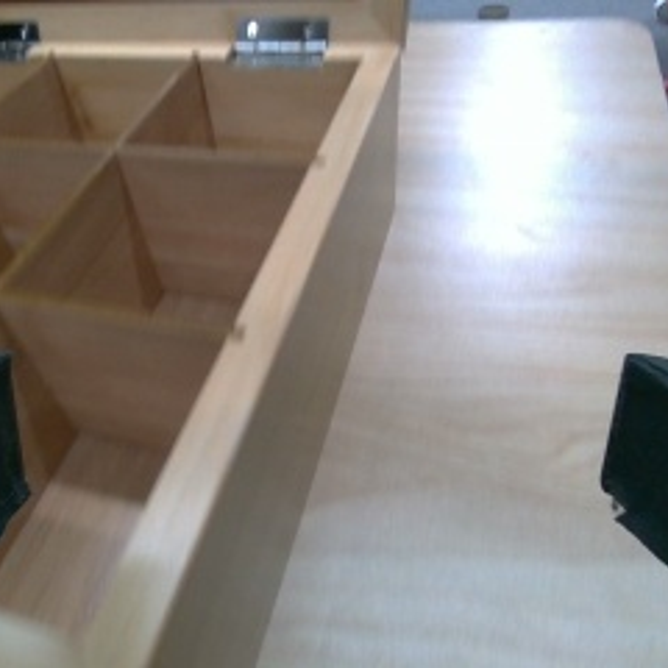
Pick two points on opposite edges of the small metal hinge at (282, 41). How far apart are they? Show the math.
True span ≈ 3.7 cm
Edges: (235, 41), (327, 41)
Apparent span = 327 - 235 = 92 px
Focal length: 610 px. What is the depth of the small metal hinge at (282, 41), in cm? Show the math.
Distance = focal length * true span / apparent span = 610 * 3.7 / 92 = 24.5 cm
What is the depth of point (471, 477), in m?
0.19
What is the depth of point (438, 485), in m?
0.18
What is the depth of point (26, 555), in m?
0.18
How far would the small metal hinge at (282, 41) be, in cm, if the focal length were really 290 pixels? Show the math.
Distance = focal length * true span / apparent span = 290 * 3.7 / 92 = 11.7 cm
